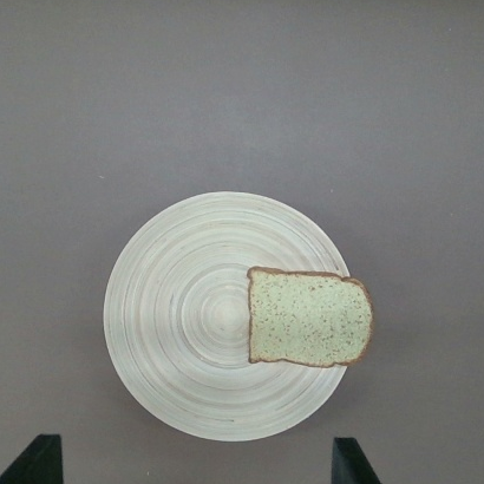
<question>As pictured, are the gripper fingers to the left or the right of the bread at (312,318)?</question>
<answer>Left</answer>
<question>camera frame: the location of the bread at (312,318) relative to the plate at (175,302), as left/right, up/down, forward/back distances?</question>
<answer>Right by 16.0cm, down by 1.5cm and back by 4.2cm</answer>
